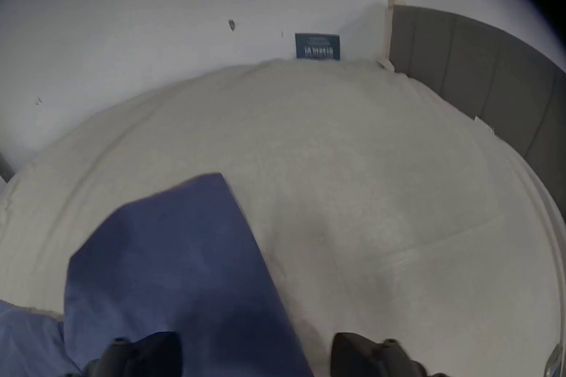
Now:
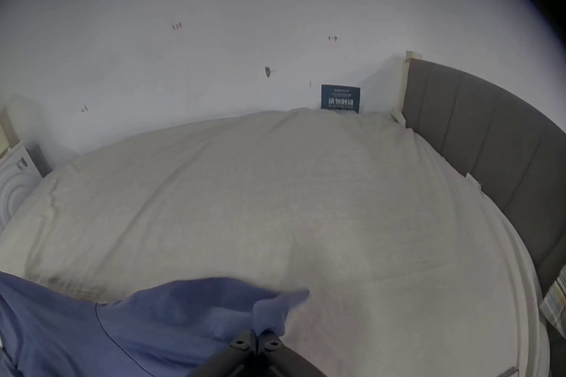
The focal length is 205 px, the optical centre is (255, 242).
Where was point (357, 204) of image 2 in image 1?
[366, 137]
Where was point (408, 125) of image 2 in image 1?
[398, 71]
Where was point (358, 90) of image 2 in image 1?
[337, 37]
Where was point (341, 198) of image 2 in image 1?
[342, 131]
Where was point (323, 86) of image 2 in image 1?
[297, 35]
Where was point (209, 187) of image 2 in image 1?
[156, 143]
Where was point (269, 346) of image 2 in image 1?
on the gripper
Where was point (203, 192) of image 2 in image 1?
[148, 150]
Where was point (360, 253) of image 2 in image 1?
[390, 203]
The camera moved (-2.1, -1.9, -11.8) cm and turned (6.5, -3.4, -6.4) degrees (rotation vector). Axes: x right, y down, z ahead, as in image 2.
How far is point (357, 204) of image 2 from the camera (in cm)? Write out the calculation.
Same point in image 1: (366, 137)
Lens distortion: too large to triangulate
Depth ≈ 32.1 cm
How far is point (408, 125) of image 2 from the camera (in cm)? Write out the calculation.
Same point in image 1: (398, 71)
Lens distortion: too large to triangulate
Depth ≈ 57.6 cm
